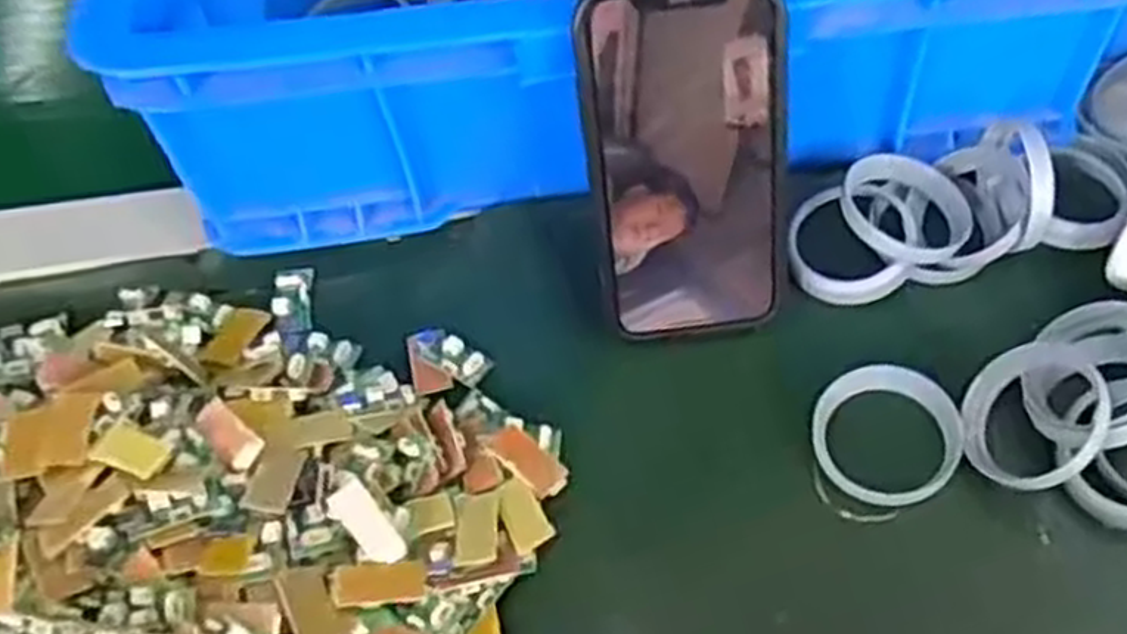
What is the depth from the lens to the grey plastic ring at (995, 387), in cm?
41.2
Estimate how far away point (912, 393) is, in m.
0.414
